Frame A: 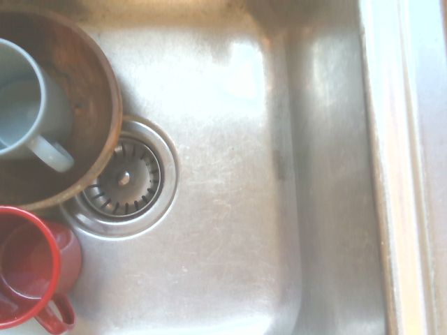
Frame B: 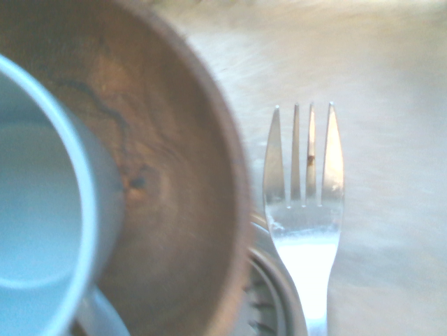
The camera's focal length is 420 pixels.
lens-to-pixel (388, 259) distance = 22.0 centimeters
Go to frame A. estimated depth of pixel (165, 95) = 40.7 centimeters
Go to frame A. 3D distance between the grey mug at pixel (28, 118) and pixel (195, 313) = 23.5 centimeters
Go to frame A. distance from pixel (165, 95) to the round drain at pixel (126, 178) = 8.8 centimeters
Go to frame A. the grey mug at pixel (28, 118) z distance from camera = 38.8 centimeters
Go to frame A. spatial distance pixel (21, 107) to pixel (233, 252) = 23.6 centimeters
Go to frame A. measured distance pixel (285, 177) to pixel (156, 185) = 12.3 centimeters
